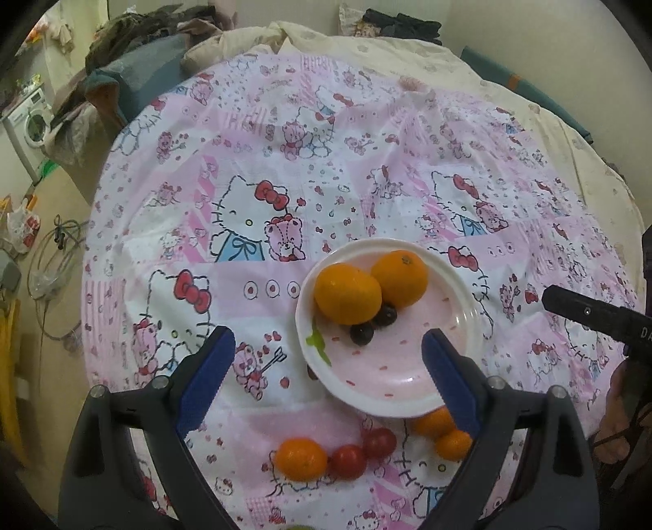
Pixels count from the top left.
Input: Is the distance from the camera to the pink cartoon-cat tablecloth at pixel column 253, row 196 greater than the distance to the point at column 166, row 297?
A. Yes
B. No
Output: A.
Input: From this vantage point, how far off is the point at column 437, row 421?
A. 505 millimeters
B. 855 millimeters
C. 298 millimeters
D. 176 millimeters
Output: D.
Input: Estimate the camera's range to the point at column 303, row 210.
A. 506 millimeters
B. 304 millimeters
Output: B.
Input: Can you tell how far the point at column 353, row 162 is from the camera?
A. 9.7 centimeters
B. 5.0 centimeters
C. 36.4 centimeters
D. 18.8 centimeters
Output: C.
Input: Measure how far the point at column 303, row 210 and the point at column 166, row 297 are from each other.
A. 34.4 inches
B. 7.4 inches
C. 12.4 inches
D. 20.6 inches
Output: B.
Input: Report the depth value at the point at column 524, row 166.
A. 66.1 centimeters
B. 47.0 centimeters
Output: B.
